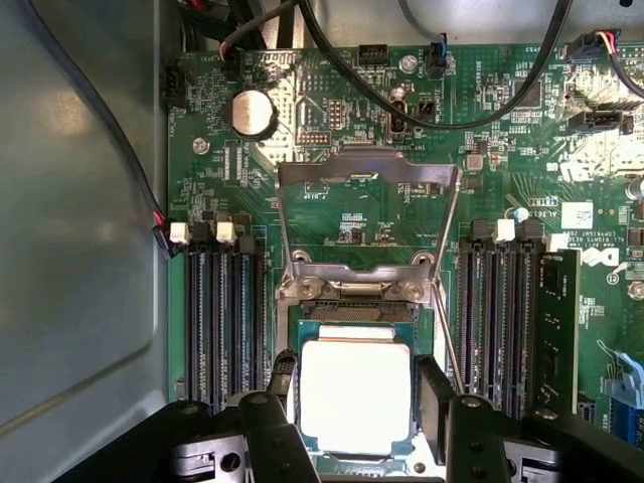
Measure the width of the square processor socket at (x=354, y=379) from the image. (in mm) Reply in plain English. Best guess: 39 millimetres.
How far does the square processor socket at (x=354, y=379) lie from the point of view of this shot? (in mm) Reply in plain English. About 139 millimetres.
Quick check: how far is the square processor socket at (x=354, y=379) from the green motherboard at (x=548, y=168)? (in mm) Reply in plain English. They're about 124 millimetres apart.
